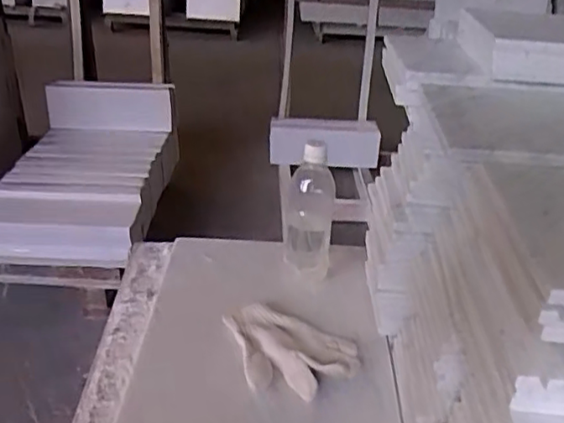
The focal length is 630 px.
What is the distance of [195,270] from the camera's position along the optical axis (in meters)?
0.945

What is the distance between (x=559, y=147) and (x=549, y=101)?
14.3cm

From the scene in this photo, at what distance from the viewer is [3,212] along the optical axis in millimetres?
2240

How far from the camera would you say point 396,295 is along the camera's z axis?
77.0 cm

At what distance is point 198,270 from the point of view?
3.097ft

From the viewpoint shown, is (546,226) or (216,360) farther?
(216,360)

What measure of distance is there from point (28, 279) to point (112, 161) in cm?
53.9

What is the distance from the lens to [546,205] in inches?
15.10

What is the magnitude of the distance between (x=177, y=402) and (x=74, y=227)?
1.528m

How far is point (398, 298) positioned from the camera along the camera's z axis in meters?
0.767

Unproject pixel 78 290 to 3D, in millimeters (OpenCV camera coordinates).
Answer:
(-706, 276, 2231)

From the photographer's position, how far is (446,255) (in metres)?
0.617

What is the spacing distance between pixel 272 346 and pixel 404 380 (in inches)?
6.44

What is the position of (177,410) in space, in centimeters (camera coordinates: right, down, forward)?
(-11.4, 21.8, 69.5)

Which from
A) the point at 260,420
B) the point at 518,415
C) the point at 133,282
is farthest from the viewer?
the point at 133,282

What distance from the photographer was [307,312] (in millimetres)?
873

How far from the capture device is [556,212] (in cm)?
37.8

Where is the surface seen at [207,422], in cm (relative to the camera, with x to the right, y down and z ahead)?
(-7.9, 22.5, 67.6)

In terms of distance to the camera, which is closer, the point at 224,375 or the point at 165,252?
the point at 224,375

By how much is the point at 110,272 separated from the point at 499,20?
164.7 centimetres

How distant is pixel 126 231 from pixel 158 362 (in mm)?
1376

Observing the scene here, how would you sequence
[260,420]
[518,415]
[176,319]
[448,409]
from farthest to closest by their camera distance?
[176,319] > [260,420] > [448,409] > [518,415]

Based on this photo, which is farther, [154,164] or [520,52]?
[154,164]
